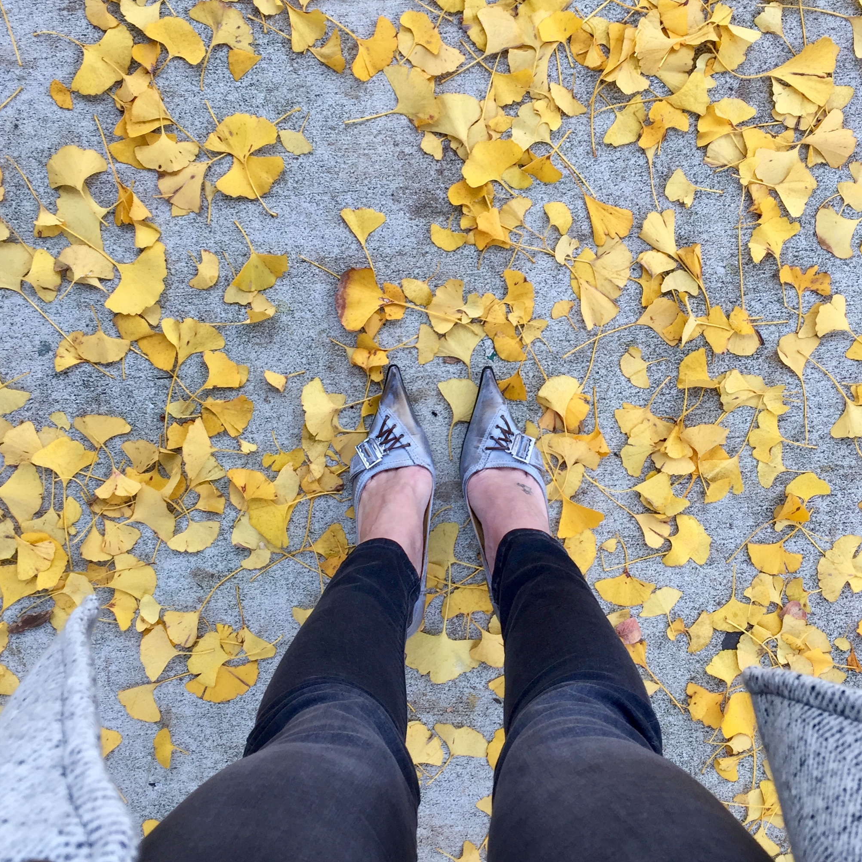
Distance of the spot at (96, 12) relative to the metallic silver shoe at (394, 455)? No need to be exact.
approximately 503 millimeters
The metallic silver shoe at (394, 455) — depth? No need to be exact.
approximately 750 millimeters
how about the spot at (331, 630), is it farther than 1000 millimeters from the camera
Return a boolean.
false
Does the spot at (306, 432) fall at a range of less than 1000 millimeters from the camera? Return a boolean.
true
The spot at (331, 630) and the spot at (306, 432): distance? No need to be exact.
approximately 226 millimeters
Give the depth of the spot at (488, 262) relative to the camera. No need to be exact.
approximately 756 millimeters
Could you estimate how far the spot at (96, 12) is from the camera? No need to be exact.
approximately 713 millimeters
